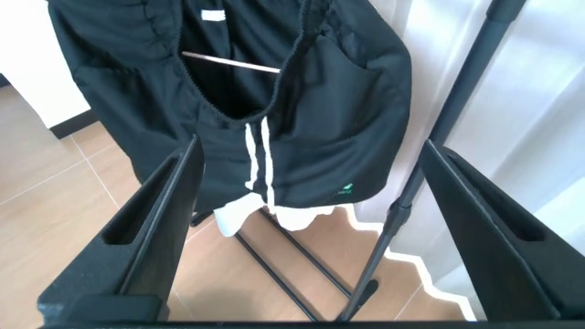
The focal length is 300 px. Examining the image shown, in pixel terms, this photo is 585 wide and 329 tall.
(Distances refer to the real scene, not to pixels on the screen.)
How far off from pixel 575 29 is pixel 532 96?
0.132 meters

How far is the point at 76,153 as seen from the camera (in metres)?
1.595

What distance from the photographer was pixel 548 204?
2.177 ft

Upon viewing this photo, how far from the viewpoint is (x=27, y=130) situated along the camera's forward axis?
67.34 inches

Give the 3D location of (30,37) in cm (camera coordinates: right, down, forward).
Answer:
(-126.3, -60.8, 139.1)

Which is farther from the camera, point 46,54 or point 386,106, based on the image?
point 46,54

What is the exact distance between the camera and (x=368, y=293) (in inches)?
42.24

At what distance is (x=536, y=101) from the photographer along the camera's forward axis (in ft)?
1.913

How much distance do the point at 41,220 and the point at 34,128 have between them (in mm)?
716

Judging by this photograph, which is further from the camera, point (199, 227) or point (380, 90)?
point (199, 227)

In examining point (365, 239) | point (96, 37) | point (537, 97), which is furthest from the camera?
point (365, 239)

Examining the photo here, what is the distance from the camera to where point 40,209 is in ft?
4.512

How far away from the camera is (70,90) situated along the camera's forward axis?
1.634 metres

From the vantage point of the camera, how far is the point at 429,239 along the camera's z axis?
3.500 ft

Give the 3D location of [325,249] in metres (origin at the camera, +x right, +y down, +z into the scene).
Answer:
(0.150, 0.369, 1.242)

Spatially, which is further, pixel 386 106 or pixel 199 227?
pixel 199 227

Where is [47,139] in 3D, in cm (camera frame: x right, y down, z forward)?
(-141.2, -13.8, 166.4)

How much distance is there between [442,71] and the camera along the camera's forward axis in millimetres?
705

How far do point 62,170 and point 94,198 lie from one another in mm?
303

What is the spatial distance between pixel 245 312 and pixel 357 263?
1.587 ft

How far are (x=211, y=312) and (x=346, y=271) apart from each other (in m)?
0.550

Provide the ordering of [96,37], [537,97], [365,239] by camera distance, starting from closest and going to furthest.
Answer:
[96,37], [537,97], [365,239]

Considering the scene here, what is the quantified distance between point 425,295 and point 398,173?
19.68 inches
